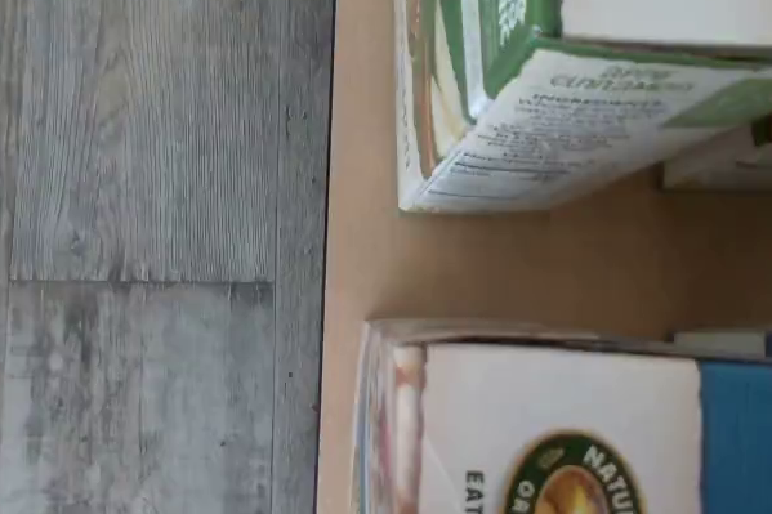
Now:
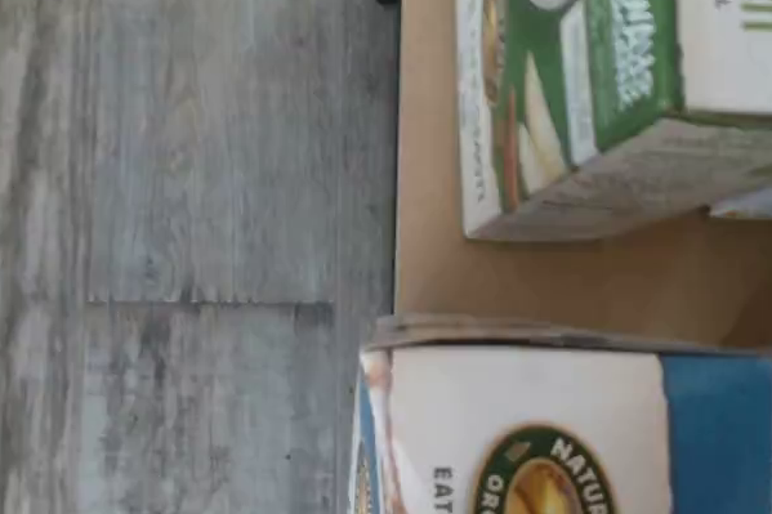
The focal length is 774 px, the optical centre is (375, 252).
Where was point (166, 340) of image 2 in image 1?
[94, 321]
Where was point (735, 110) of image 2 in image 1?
[621, 37]
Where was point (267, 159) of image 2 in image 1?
[203, 129]
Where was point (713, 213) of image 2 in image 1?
[666, 181]
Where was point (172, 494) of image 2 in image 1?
[98, 481]
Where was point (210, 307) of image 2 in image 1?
[141, 286]
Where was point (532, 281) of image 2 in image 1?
[472, 257]
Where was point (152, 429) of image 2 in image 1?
[78, 414]
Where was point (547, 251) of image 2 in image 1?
[488, 226]
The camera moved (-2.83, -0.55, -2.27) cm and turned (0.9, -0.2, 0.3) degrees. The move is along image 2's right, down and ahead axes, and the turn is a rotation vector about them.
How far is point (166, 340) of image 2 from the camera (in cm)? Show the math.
Match in image 1: (94, 321)
Lens distortion: small
Corrected for the turn = (94, 321) rotated by (-0.9, 0.2, -0.3) degrees = (97, 335)
Shift in x = 97 - 166 = -69 px
Pixels from centre = 97 - 375 = -278 px
Depth = (focal length * move right - pixels from centre * move ahead) / shift = (774 * (-2.83) - (-278) * (-2.27)) / (-69) = (-2190.42 - 631.06) / (-69) = -2821.48 / (-69) = 40.9 cm
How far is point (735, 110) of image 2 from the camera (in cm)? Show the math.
Match in image 1: (621, 37)
Lens distortion: small
Corrected for the turn = (621, 37) rotated by (-0.9, 0.2, -0.3) degrees = (622, 49)
Shift in x = 622 - 735 = -113 px
Pixels from centre = 622 - 375 = 247 px
Depth = (focal length * move right - pixels from centre * move ahead) / shift = (774 * (-2.83) - 247 * (-2.27)) / (-113) = (-2190.42 - (-560.69)) / (-113) = -1629.73 / (-113) = 14.4 cm
